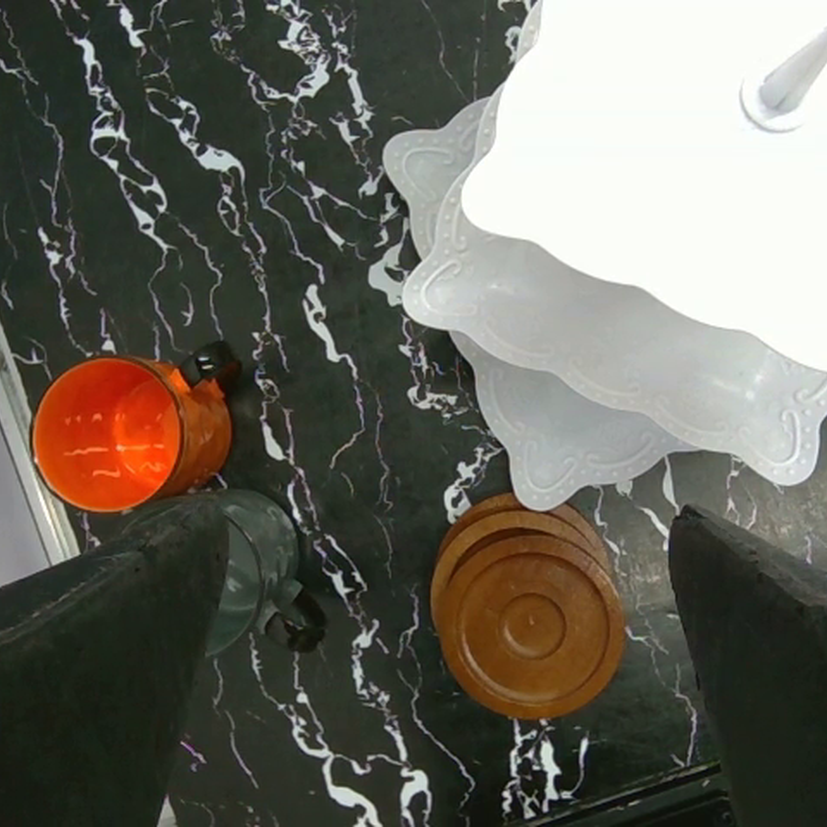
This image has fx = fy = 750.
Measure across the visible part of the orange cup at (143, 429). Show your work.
True size: about 10.8 cm
Endpoints: (32, 443), (229, 419)
Size in pixels = sqrt((229 - 32)^2 + (443 - 419)^2) = 198 px
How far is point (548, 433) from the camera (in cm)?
45.4
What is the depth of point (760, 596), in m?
0.103
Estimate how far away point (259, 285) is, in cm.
48.3
